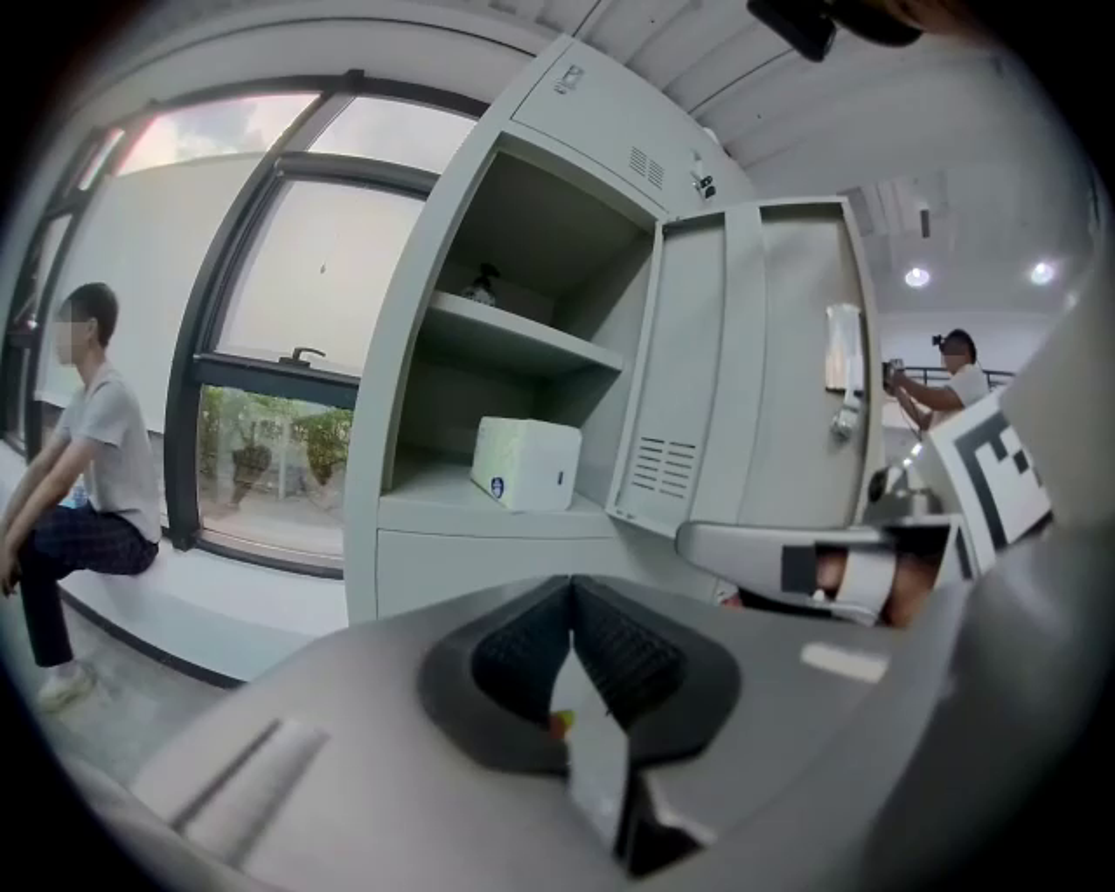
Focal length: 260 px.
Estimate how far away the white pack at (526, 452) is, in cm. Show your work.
Physical size ≈ 8.8 cm
Edges: (517, 510), (532, 421)
Size in pixels = √((532 - 517)² + (510 - 421)²) = 90 px
Distance from the camera = focal length × physical size / size in pixels = 260 × 8.8 / 90 = 25.4 cm
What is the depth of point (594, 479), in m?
0.378
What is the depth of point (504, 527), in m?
0.246
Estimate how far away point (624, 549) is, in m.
0.319
